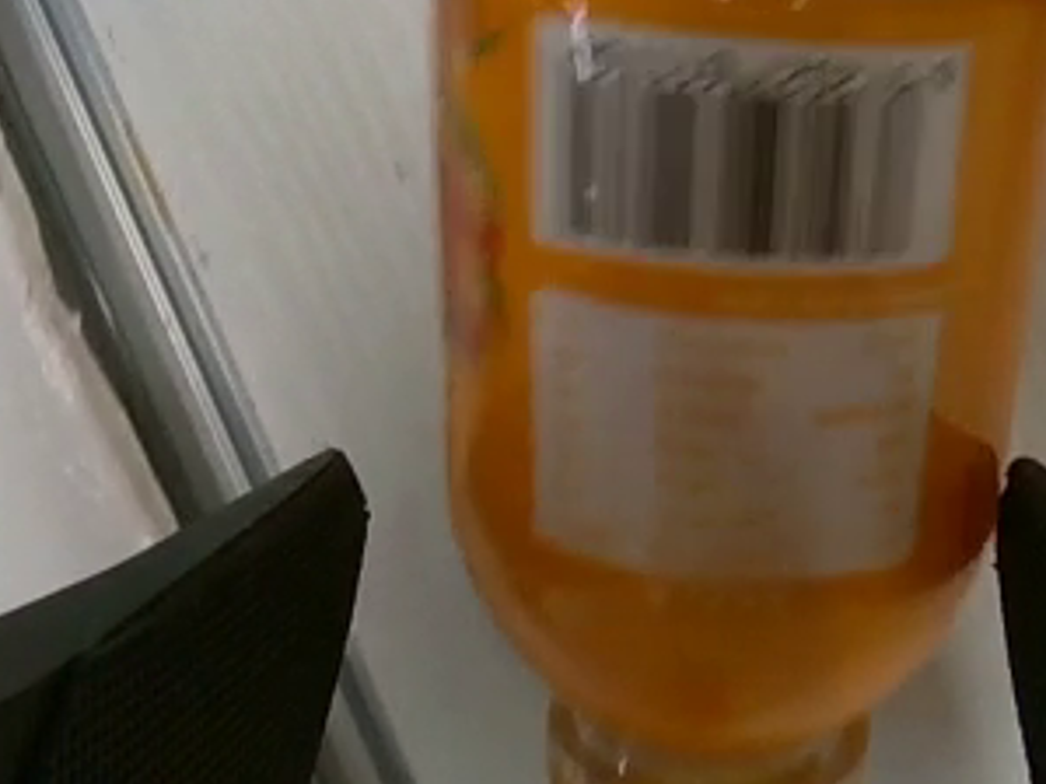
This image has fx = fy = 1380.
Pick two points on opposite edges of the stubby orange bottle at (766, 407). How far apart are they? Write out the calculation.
Real size ≈ 5.5 cm
Opposite edges: (449, 397), (1008, 415)
Size in the image = √((1008 − 449)² + (415 − 397)²) = 559 px
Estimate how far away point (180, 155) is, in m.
0.195
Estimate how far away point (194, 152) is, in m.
0.195
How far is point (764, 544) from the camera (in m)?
0.125
